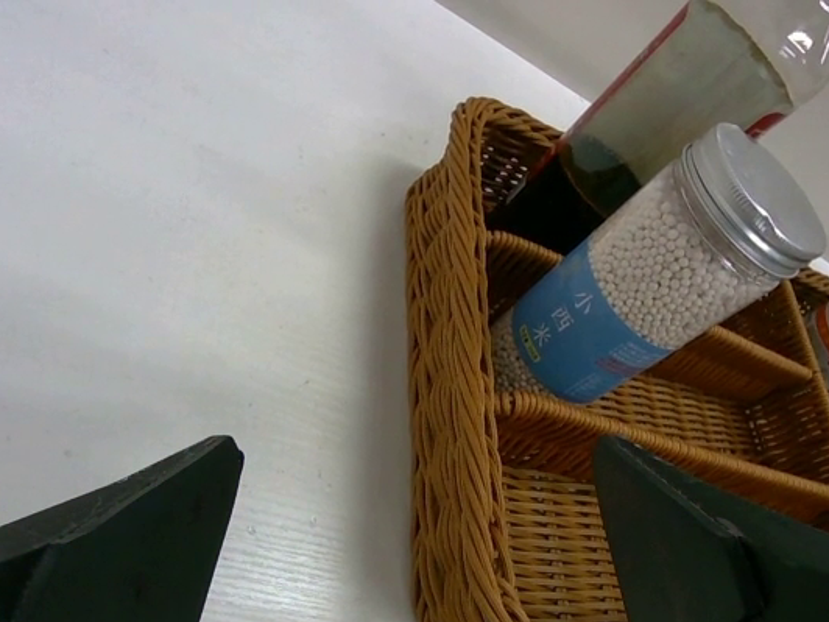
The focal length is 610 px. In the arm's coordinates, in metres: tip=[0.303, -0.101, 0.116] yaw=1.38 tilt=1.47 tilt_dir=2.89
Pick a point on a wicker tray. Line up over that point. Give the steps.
Wicker tray: at (518, 604)
Spot straight below the gripper: (276, 559)
Offset right in the picture ≈ 0.061 m
Offset up in the picture ≈ -0.022 m
Picture right, in the arm's axes = (cos(yaw), sin(yaw)) = (cos(1.38), sin(1.38)) = (0.190, 0.982)
Picture up, in the arm's axes = (-sin(yaw), cos(yaw)) = (-0.982, 0.190)
Move = offset right * picture right + offset up * picture up = 0.061 * (0.190, 0.982) + (-0.022) * (-0.982, 0.190) = (0.033, 0.056) m
Target = tip + move = (0.303, -0.101) + (0.033, 0.056) = (0.336, -0.045) m
Distance to move = sqrt(0.033^2 + 0.056^2) = 0.065 m
Lined up before the move (within 0.02 m)? 0.065 >= 0.02, so no
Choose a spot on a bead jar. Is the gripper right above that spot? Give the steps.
Bead jar: at (709, 237)
Spot straight below the gripper: (276, 559)
Offset right in the picture ≈ 0.087 m
Offset up in the picture ≈ 0.082 m
Picture right, in the arm's axes = (cos(yaw), sin(yaw)) = (cos(1.38), sin(1.38)) = (0.190, 0.982)
Picture up, in the arm's axes = (-sin(yaw), cos(yaw)) = (-0.982, 0.190)
Move = offset right * picture right + offset up * picture up = 0.087 * (0.190, 0.982) + 0.082 * (-0.982, 0.190) = (-0.064, 0.101) m
Target = tip + move = (0.303, -0.101) + (-0.064, 0.101) = (0.239, 0.000) m
Distance to move = sqrt((-0.064)^2 + 0.101^2) = 0.120 m
Lined up (within 0.02 m)? 0.120 >= 0.02, so no
